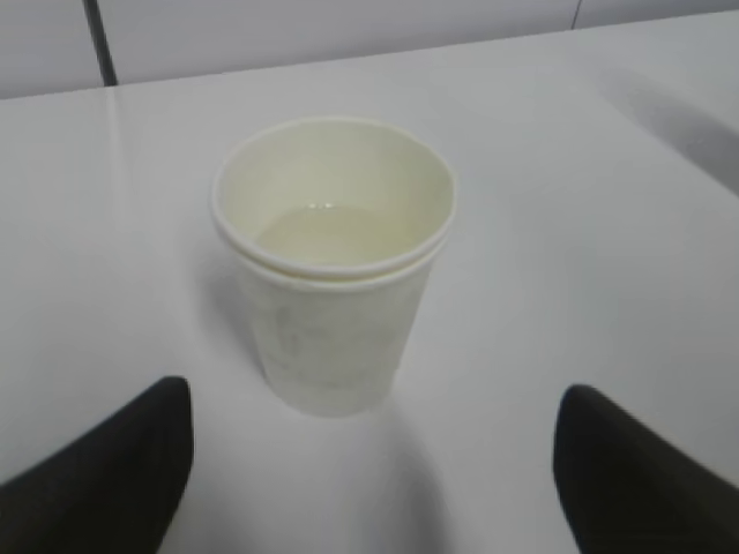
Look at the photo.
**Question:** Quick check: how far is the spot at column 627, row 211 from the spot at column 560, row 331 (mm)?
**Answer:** 103 mm.

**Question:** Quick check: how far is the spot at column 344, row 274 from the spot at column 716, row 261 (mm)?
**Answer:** 219 mm.

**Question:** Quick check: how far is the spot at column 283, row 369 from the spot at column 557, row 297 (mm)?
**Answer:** 130 mm.

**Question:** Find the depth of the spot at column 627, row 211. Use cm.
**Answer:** 29.9 cm.

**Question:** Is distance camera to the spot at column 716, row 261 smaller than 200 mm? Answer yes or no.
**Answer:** No.

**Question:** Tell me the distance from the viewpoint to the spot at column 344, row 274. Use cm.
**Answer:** 13.7 cm.

